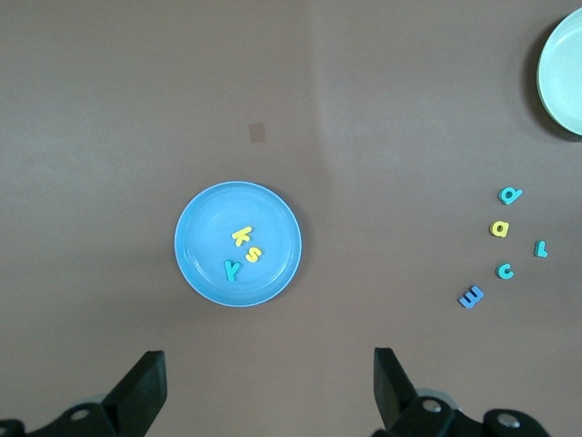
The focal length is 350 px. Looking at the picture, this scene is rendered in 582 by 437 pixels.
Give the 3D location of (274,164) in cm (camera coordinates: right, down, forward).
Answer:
(-3.1, -9.2, 56.0)

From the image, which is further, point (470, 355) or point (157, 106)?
point (470, 355)

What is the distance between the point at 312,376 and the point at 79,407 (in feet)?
1.781

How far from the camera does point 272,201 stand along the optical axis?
55.4 centimetres

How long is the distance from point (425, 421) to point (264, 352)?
1.737 ft

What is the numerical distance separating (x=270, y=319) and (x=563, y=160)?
1.768 ft

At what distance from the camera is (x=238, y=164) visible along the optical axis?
560 millimetres

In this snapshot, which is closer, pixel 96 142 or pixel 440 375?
pixel 96 142

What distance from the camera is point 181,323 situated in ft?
1.927

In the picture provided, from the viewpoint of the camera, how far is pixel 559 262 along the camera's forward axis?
1.897ft

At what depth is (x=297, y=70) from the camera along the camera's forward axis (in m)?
0.544

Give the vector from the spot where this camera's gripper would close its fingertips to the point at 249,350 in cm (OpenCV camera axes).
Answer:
(-6.4, 15.4, 42.8)

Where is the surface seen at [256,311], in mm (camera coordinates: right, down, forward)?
(-61, 148, 586)

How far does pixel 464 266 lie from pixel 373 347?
0.664 ft

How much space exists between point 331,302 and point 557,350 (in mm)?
396

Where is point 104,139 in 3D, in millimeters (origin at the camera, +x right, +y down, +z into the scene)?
(-301, -131, 555)

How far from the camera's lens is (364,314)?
0.587 meters

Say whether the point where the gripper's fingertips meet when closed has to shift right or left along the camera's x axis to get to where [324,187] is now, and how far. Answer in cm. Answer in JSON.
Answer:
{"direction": "right", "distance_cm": 5.9}

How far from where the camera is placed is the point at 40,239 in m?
0.572

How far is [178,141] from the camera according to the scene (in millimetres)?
555

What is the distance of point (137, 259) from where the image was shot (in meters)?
0.575

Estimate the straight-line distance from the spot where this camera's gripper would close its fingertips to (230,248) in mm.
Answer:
415

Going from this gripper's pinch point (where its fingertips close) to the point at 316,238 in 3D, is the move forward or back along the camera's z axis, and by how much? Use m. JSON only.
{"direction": "forward", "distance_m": 0.409}

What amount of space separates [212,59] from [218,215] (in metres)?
0.241
